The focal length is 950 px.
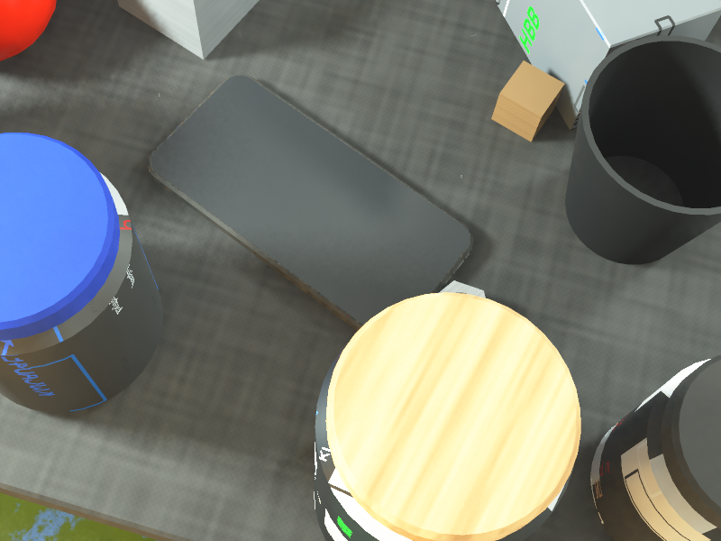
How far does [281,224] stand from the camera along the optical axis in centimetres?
46.6

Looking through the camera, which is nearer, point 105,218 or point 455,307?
point 455,307

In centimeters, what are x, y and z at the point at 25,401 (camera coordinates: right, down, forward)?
(-14.5, 5.7, 41.4)

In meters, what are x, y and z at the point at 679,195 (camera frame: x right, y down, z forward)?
(0.164, -0.039, 0.488)

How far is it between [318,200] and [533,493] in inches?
9.00

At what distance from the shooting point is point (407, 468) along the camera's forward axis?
280mm

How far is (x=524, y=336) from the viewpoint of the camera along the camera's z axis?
0.978 feet

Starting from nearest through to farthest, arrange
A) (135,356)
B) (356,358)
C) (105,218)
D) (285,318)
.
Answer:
(356,358)
(105,218)
(135,356)
(285,318)

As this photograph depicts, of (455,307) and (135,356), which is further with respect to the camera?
(135,356)

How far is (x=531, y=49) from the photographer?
1.682 ft

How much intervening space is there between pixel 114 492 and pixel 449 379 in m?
0.198

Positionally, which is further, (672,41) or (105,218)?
(672,41)

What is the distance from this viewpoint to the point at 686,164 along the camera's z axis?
1.568 ft

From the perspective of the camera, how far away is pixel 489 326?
0.299 meters

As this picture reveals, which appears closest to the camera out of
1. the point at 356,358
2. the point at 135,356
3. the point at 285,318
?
the point at 356,358

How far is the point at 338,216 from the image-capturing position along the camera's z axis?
46.9 cm

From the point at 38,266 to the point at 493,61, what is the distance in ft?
0.924

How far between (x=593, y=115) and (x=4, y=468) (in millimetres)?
313

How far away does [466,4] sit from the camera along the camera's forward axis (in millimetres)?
534

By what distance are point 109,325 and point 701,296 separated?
0.934 feet

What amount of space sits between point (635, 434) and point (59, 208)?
236 millimetres

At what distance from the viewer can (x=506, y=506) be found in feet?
0.910

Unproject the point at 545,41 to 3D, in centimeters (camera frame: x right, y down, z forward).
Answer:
(9.6, -11.9, 49.4)
